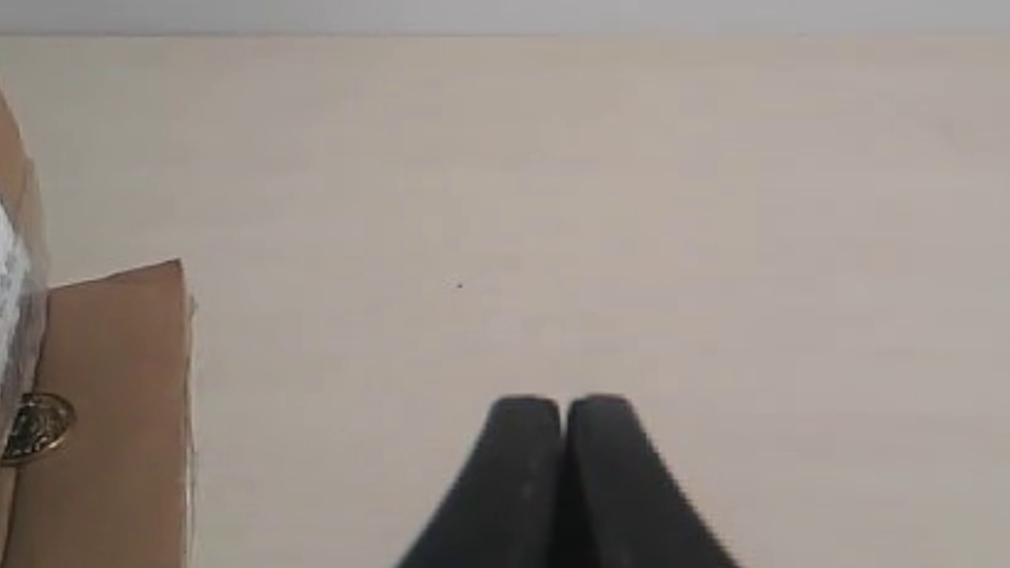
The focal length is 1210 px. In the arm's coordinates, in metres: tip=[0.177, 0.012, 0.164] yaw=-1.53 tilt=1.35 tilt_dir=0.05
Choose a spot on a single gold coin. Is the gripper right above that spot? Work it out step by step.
Single gold coin: pixel (35, 424)
Spot straight below the gripper: below the picture
Gap right in the picture: about -0.171 m
Gap up in the picture: about 0.200 m
Picture right, in the arm's axes = (cos(yaw), sin(yaw)) = (cos(-1.53), sin(-1.53)) = (0.041, -0.999)
Picture up, in the arm's axes = (-sin(yaw), cos(yaw)) = (0.999, 0.041)
Move = gap right * picture right + gap up * picture up = -0.171 * (0.041, -0.999) + 0.200 * (0.999, 0.041) = (0.193, 0.179) m
Target = tip + move = (0.177, 0.012) + (0.193, 0.179) = (0.370, 0.191) m
Length of the move = sqrt(0.193^2 + 0.179^2) = 0.263 m
Lined up (within 0.02 m)? 0.263 >= 0.02, so no
